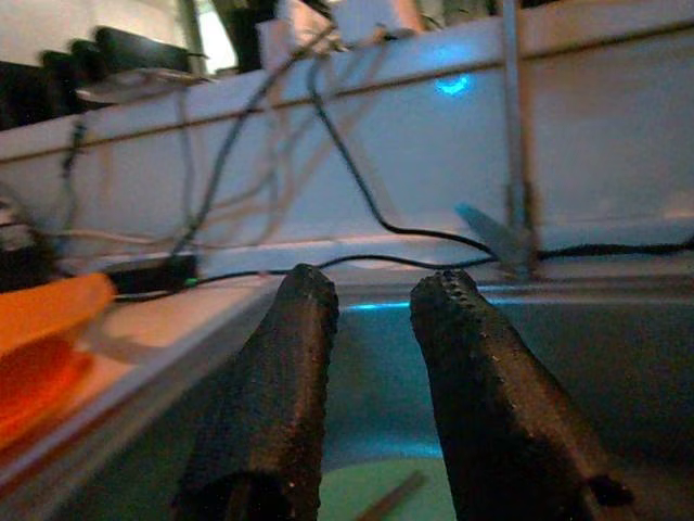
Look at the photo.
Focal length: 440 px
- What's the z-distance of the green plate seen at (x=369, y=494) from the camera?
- 387 mm
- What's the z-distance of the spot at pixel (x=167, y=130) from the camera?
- 527 mm
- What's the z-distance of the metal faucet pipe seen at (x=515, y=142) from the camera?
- 377 mm
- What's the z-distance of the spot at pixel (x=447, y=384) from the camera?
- 80 mm
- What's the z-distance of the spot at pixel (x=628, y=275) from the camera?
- 371 mm
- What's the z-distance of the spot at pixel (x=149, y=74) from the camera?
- 473 mm
